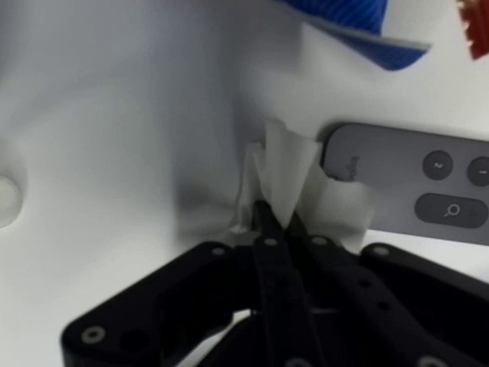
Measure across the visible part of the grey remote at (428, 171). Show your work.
Real span ~ 4.5 cm
Endpoints: (419, 235), (434, 134)
Span in the image = sqrt((434 - 419)**2 + (235 - 134)**2) = 102 px
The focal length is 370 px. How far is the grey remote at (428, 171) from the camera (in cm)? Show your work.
Depth = focal length * real span / span in the image = 370 * 4.5 / 102 = 16.3 cm
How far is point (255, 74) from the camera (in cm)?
16.9
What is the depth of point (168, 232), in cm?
17.7
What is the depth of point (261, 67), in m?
0.17
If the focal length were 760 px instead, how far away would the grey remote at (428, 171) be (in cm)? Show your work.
Depth = focal length * real span / span in the image = 760 * 4.5 / 102 = 33.5 cm
